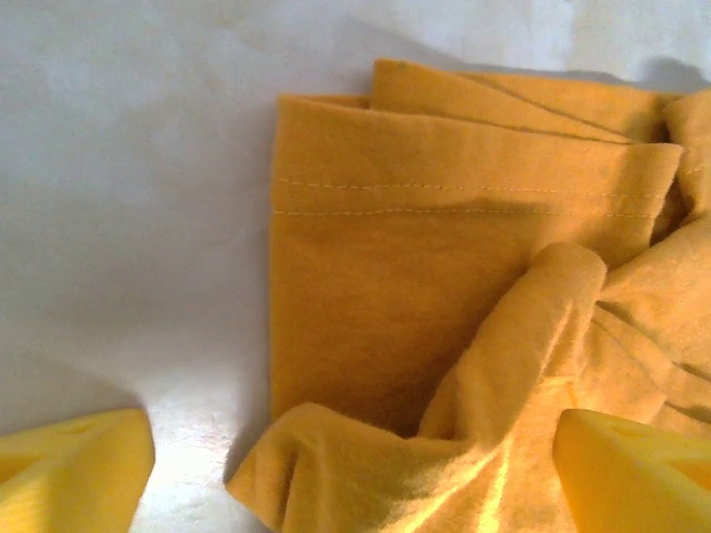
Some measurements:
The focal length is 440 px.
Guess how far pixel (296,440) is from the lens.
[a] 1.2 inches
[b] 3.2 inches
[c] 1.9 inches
b
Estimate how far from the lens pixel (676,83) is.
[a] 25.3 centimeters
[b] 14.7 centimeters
b
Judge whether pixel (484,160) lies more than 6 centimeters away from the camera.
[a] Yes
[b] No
a
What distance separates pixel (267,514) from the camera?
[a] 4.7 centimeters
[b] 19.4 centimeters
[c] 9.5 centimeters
c
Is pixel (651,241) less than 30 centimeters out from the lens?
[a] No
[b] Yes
b
